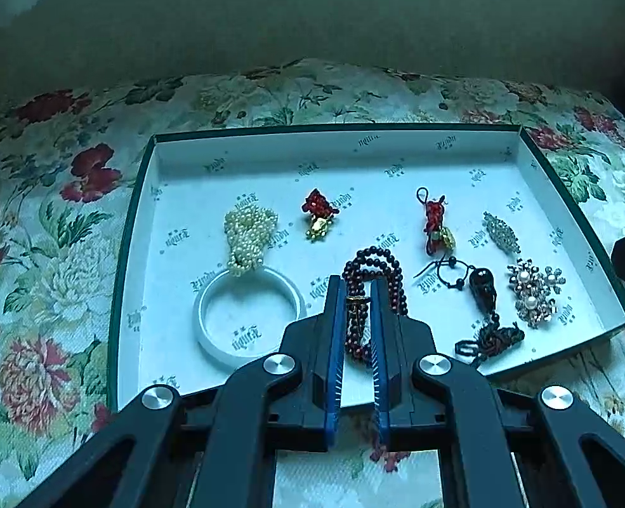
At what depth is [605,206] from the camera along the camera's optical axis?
0.312 meters

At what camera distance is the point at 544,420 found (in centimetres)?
6.3

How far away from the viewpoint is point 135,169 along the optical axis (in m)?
0.329

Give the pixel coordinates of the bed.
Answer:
(10, 291)

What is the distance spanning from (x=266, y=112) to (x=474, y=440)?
1.173ft

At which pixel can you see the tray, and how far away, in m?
(139, 228), 0.254 m

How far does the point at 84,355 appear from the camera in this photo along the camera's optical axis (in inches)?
8.62

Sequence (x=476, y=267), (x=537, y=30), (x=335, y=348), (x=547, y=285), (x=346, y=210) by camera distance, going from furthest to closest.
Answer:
(x=537, y=30) → (x=346, y=210) → (x=476, y=267) → (x=547, y=285) → (x=335, y=348)

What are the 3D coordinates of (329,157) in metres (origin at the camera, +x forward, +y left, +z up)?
(0.322, -0.014, 0.081)

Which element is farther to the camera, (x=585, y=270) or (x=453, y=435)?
(x=585, y=270)

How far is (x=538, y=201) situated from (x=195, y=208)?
29.2 cm

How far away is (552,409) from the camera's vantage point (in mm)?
64

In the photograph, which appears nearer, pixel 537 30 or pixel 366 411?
pixel 366 411

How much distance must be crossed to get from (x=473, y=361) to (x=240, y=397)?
0.620 ft

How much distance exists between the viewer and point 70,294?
0.795 feet

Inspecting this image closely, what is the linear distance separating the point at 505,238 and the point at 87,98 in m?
0.487

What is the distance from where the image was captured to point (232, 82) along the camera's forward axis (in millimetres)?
417

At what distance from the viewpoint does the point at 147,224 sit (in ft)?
0.881

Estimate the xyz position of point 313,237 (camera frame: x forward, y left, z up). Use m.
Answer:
(0.277, 0.000, 0.012)
